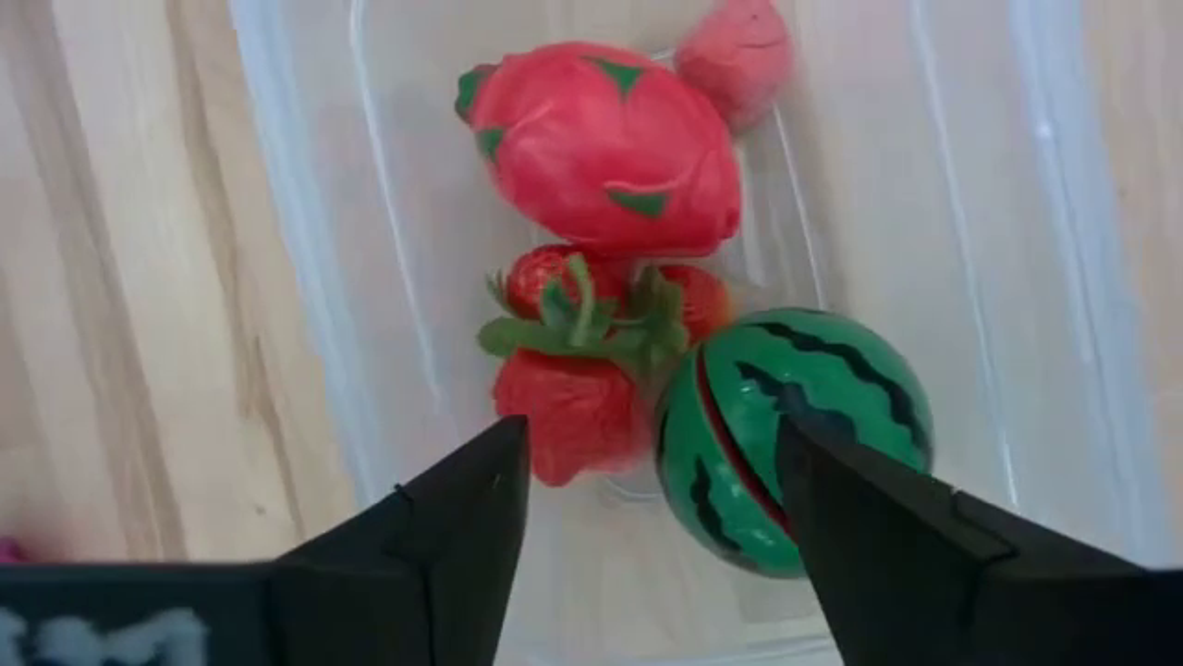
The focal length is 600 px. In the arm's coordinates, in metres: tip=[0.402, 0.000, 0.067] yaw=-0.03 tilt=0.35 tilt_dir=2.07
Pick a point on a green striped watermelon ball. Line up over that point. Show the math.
Green striped watermelon ball: at (843, 383)
Spot straight below the gripper: (662, 415)
Error right in the image ≈ 0.037 m
Error up in the image ≈ 0.009 m
Image right, in the arm's axes = (cos(yaw), sin(yaw)) = (cos(-0.03), sin(-0.03)) = (1.000, -0.030)
Image up, in the arm's axes = (-sin(yaw), cos(yaw)) = (0.030, 1.000)
Move = error right · image right + error up · image up = 0.037 · (1.000, -0.030) + 0.009 · (0.030, 1.000) = (0.037, 0.008) m
Goal = tip + move = (0.402, 0.000) + (0.037, 0.008) = (0.439, 0.008) m
Length of the move = √(0.037² + 0.008²) = 0.038 m
Lined up already (within 0.02 m)? 0.038 ≥ 0.02, so no
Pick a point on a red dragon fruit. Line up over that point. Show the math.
Red dragon fruit: at (601, 148)
Spot straight below the gripper: (662, 415)
Error right in the image ≈ -0.013 m
Error up in the image ≈ 0.058 m
Image right, in the arm's axes = (cos(yaw), sin(yaw)) = (cos(-0.03), sin(-0.03)) = (1.000, -0.030)
Image up, in the arm's axes = (-sin(yaw), cos(yaw)) = (0.030, 1.000)
Move = error right · image right + error up · image up = -0.013 · (1.000, -0.030) + 0.058 · (0.030, 1.000) = (-0.011, 0.058) m
Goal = tip + move = (0.402, 0.000) + (-0.011, 0.058) = (0.391, 0.058) m
Length of the move = √((-0.011)² + 0.058²) = 0.059 m
Lined up already (within 0.02 m)? 0.059 ≥ 0.02, so no
